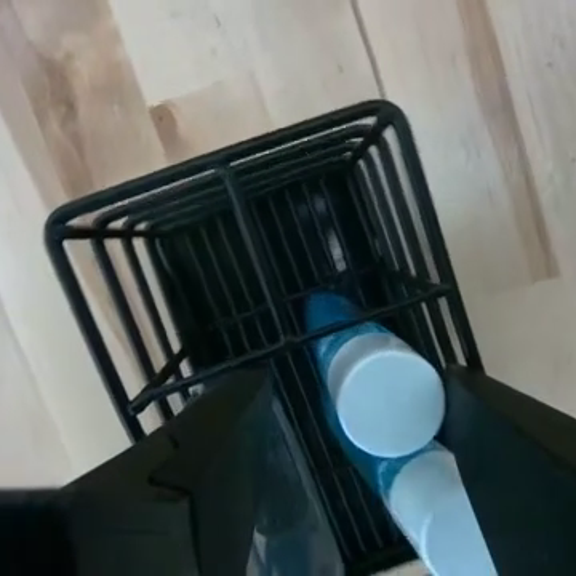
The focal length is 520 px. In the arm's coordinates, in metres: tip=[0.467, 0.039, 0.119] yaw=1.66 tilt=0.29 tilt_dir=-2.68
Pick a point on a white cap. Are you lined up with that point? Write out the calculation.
White cap: at (383, 394)
Going straight down, the gripper lands at: (359, 383)
Gap right in the image ≈ 0.005 m
Gap up in the image ≈ -0.001 m
Image right, in the arm's axes = (cos(yaw), sin(yaw)) = (cos(1.66), sin(1.66)) = (-0.089, 0.996)
Image up, in the arm's axes = (-sin(yaw), cos(yaw)) = (-0.996, -0.089)
Move = gap right × image right + gap up × image up = 0.005 × (-0.089, 0.996) + (-0.001) × (-0.996, -0.089) = (0.001, 0.005) m
New position = tip + move = (0.467, 0.039) + (0.001, 0.005) = (0.468, 0.044) m
Distance to move = √(0.001² + 0.005²) = 0.005 m
Lined up (within 0.02 m)? 0.005 < 0.02, so yes
